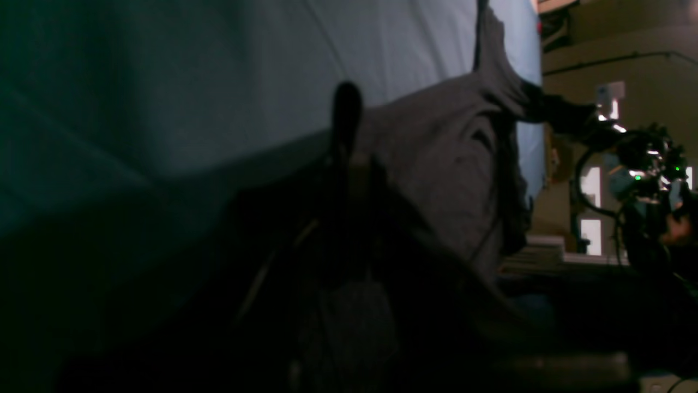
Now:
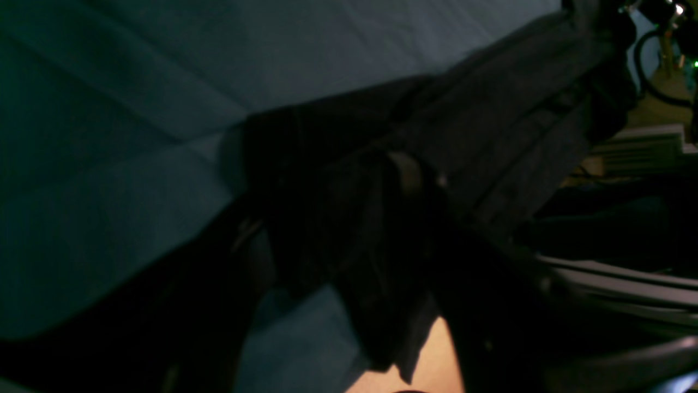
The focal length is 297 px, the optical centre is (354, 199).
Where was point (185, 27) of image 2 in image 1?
[223, 190]
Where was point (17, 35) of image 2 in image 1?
[53, 208]
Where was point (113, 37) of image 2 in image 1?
[154, 205]
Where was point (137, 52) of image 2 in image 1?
[174, 218]
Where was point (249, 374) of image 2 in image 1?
out of view
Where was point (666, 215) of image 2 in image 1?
[549, 312]
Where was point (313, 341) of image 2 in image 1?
out of view
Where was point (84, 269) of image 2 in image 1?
out of view
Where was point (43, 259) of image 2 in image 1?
out of view
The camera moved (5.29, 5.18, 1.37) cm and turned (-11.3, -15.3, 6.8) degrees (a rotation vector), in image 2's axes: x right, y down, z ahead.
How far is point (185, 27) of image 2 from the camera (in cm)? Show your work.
In image 1: (223, 190)
Lens distortion: small
Corrected for the turn = (223, 190) rotated by (11.3, 15.3, -6.8) degrees = (304, 143)
Shift in x = 304 - 185 = 119 px
Pixels from centre = 304 - 354 = -50 px
Depth = (focal length * move right - pixels from centre * move ahead) / shift = (297 * 5.29 - (-50) * 1.37) / 119 = (1571.13 - (-68.5)) / 119 = 1639.63 / 119 = 13.8 cm
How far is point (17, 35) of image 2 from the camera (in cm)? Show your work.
In image 1: (53, 208)
Lens distortion: too large to triangulate
Estimated depth ~ 10.5 cm
